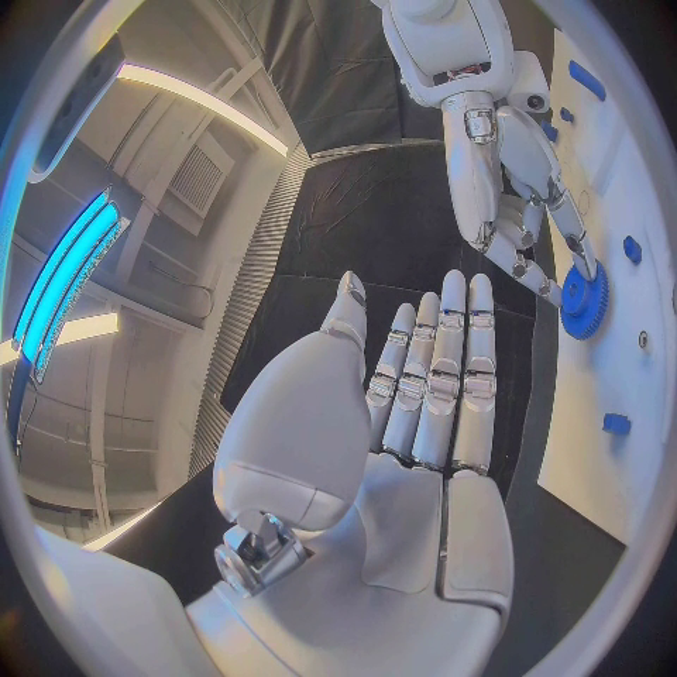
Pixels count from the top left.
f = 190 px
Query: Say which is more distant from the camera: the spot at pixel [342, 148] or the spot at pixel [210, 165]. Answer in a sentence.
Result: The spot at pixel [210, 165] is further away.
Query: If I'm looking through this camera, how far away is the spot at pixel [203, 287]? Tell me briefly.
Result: About 158.1 centimeters.
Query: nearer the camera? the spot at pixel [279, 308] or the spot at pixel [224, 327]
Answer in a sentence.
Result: That would be the spot at pixel [279, 308].
